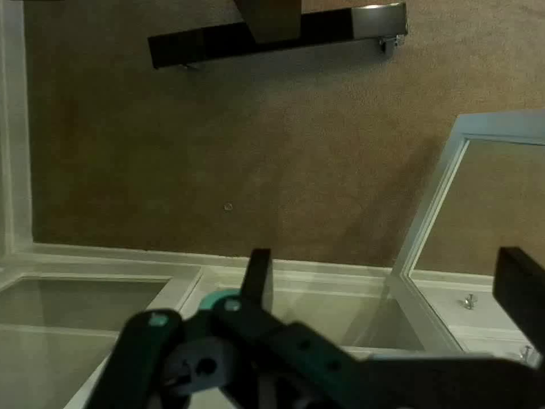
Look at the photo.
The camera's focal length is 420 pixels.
Q: Give an estimate of the distance between point (x=182, y=226) and point (x=237, y=310). [inches] Round it.
A: 44 inches
Q: For point (x=182, y=226) and point (x=237, y=310), whose distance to the camera is larger?
A: point (x=182, y=226)
Q: How far is point (x=49, y=209) located from point (x=193, y=50)? [inches] Round it.
A: 24 inches
Q: Can you tell how far point (x=281, y=93) is from the camera? [inches] Round it.
A: 44 inches
Q: Judge whether point (x=463, y=37) lies more than 90 inches away from the camera.
A: nope
Q: Checking: how far is point (x=49, y=209) from my camera right now? [inches] Round it.
A: 48 inches
Q: Roughly how far is point (x=82, y=285) from point (x=463, y=37) in the actual scene? [inches] Round it.
A: 46 inches
